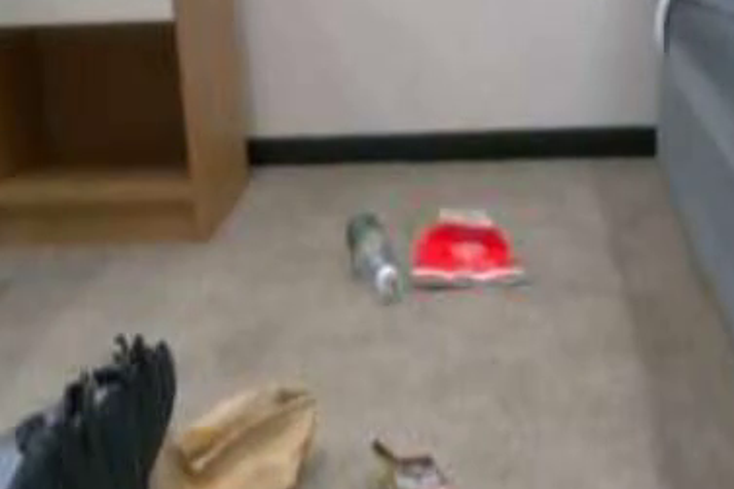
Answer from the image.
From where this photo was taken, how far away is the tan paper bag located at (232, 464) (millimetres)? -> Close to 949 mm.
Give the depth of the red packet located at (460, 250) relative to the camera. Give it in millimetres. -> Maybe 1413 mm.
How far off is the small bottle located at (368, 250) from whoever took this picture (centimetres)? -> It's 140.2 cm away.
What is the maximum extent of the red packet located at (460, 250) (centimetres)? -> About 14.5 cm.
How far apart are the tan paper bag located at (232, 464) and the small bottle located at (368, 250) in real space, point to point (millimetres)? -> Best guess: 506 mm.
